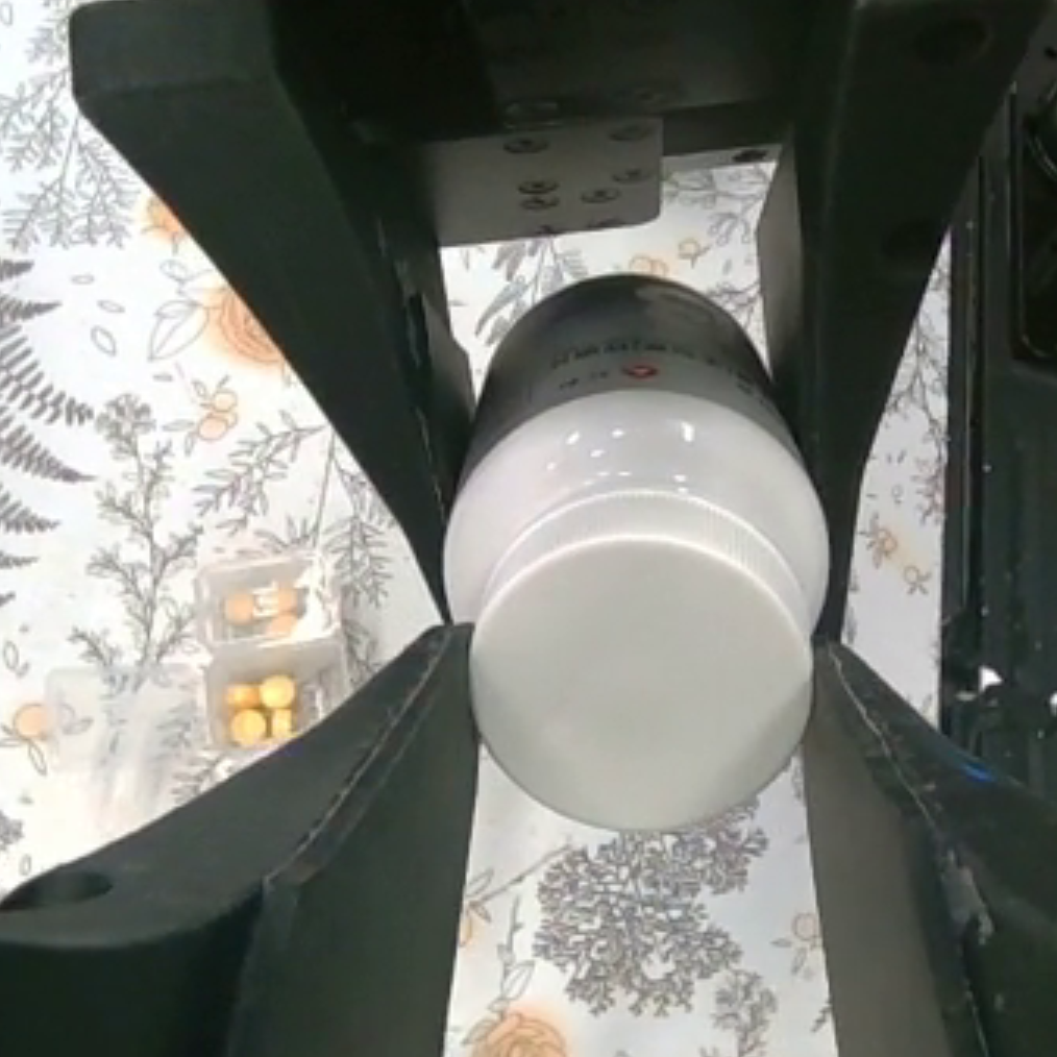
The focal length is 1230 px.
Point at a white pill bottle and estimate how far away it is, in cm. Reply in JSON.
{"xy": [639, 555], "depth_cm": 13.1}
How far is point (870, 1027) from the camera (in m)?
0.103
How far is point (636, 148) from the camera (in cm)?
17.8
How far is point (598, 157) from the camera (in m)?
0.179
